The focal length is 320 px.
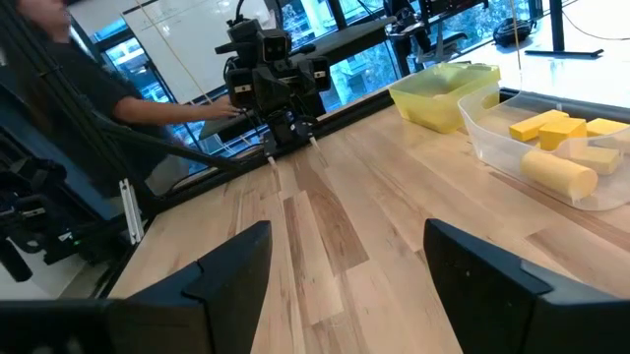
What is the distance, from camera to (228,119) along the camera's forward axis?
109.6cm

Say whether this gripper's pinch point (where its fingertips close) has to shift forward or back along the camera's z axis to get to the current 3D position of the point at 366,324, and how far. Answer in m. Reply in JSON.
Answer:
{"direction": "forward", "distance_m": 0.171}

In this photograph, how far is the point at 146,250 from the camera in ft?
1.99

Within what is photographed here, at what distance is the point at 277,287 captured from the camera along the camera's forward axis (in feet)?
1.21

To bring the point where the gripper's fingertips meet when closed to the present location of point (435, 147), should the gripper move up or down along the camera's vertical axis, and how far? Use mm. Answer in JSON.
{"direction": "up", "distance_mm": 68}

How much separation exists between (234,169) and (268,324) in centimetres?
48.6

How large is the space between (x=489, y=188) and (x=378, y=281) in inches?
6.90

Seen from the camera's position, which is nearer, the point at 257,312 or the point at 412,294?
the point at 257,312

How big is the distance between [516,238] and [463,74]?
414 mm

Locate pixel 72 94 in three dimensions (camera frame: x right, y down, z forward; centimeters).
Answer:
(-49.7, -16.6, 63.2)

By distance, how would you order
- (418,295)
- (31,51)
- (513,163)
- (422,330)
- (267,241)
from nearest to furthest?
(267,241) → (422,330) → (418,295) → (513,163) → (31,51)

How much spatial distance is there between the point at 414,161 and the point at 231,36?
399mm

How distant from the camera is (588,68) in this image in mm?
2362

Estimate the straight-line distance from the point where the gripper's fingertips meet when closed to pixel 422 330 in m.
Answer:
0.19

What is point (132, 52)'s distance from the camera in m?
2.82

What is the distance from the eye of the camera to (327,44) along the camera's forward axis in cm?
118.0

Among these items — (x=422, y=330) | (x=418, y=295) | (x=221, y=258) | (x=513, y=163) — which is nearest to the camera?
(x=221, y=258)

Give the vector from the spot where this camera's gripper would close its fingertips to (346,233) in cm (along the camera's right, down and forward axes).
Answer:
(2.3, 5.2, 29.4)

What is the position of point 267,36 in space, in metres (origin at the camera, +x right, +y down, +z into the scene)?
(-0.093, -0.248, 0.558)

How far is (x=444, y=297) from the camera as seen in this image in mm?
92

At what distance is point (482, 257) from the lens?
0.245 feet

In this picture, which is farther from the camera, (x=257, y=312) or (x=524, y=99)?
(x=524, y=99)

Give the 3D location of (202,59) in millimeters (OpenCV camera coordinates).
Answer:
(-1045, -1049, 2807)

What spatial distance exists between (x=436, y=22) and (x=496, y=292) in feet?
8.66

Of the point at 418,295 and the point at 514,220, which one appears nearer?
the point at 418,295

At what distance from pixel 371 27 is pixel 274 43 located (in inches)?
28.97

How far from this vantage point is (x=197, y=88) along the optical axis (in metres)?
2.92
